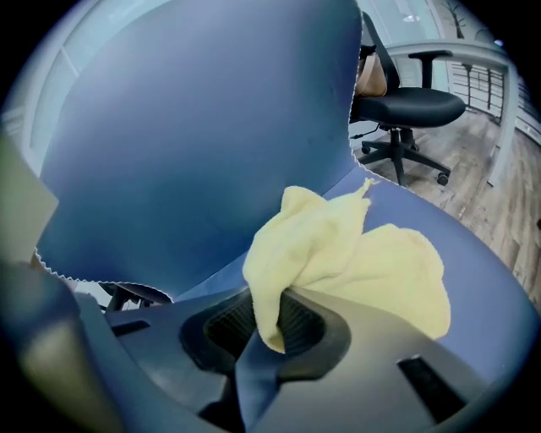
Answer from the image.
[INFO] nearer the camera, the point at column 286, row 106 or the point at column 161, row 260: the point at column 286, row 106
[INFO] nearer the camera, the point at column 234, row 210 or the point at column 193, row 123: the point at column 193, row 123
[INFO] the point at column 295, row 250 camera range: 10.5 cm
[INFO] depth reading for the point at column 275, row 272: 10.0 cm
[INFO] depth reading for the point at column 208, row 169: 9.0 cm
